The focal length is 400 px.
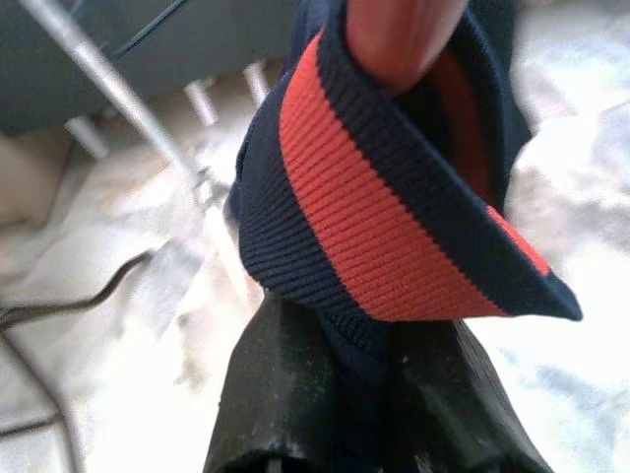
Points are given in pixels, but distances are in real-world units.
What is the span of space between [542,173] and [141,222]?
0.98 meters

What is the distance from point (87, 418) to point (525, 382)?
2.748 feet

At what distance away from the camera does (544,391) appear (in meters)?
0.64

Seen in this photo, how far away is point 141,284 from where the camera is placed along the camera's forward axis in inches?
36.91

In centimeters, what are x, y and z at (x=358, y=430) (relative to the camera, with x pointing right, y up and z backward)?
(0.7, -3.1, -6.4)

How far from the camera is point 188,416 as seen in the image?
0.75 m

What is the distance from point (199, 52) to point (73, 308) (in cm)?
64.0

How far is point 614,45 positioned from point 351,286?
50.10 inches

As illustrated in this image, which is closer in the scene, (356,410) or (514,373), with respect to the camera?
(356,410)

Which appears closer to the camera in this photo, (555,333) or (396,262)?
(396,262)

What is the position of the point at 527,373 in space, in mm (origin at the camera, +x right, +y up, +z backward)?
(352, -226, -656)

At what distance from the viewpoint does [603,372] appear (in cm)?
63.3

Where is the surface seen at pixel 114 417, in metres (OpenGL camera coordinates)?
(-0.405, -0.359, -0.788)

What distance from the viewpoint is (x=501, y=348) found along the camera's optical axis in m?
0.69

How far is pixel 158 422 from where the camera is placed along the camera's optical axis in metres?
0.76

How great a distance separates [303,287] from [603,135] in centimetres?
105.0

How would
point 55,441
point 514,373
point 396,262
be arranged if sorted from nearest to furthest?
1. point 396,262
2. point 514,373
3. point 55,441

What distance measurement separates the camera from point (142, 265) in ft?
3.16

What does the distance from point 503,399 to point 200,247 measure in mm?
940

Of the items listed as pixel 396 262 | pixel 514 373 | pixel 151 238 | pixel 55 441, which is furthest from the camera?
pixel 151 238

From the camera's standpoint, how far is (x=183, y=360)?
812 millimetres

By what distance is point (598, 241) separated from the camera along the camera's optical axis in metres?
0.76

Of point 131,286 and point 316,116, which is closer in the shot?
point 316,116
